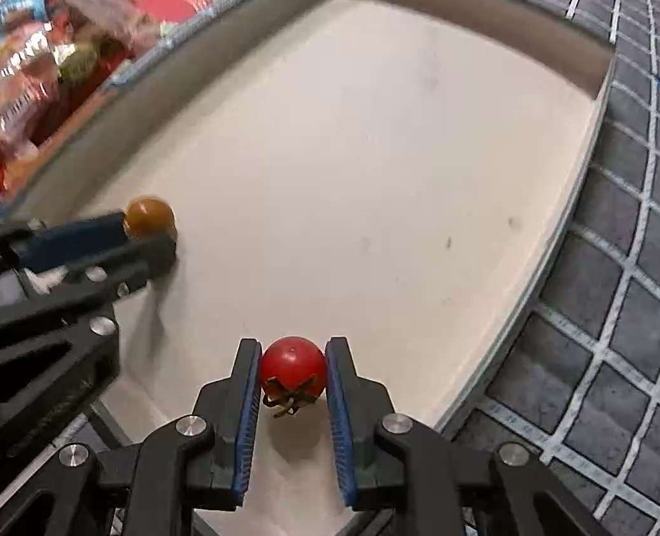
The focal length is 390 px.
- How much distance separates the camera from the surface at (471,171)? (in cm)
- About 16.2 cm.
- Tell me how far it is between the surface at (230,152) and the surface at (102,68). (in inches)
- About 19.6 in.
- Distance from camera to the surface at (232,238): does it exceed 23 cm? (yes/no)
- No.
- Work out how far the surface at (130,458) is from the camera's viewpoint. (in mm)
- About 68 mm.
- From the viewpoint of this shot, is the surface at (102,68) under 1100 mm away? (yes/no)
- Yes.
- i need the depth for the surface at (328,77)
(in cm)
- About 19.5 cm.
